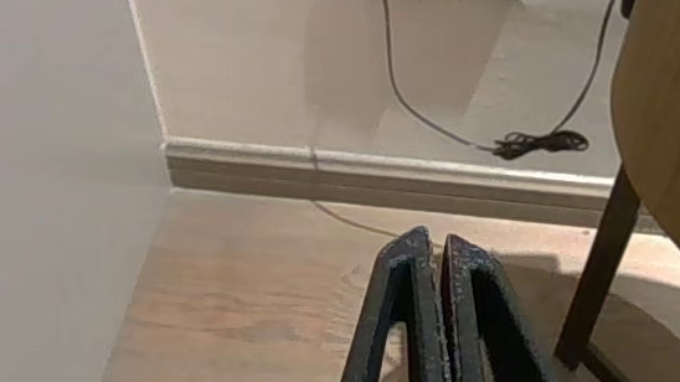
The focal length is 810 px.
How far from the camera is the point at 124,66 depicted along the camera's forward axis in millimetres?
936

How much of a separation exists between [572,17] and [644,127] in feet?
1.38

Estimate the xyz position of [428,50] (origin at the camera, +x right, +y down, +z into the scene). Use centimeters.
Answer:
(9.9, -15.5, 92.1)

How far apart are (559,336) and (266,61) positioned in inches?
18.62

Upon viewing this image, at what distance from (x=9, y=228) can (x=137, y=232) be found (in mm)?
305

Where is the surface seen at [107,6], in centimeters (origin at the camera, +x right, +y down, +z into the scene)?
(-24.2, -19.0, 88.0)

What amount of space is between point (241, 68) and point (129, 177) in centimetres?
18.5

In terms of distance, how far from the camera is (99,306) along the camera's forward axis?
0.91 m

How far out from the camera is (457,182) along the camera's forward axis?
3.467ft

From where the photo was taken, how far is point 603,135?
0.97 metres

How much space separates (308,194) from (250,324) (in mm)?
217

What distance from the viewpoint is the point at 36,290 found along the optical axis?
761 mm

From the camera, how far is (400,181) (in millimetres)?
1069

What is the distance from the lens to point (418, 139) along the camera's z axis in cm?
102.3

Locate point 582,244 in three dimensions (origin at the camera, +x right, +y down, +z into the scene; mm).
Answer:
(316, 70, 1044)

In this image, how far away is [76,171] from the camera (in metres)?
0.83

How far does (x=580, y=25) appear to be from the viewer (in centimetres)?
86.6

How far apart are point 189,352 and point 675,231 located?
640 mm
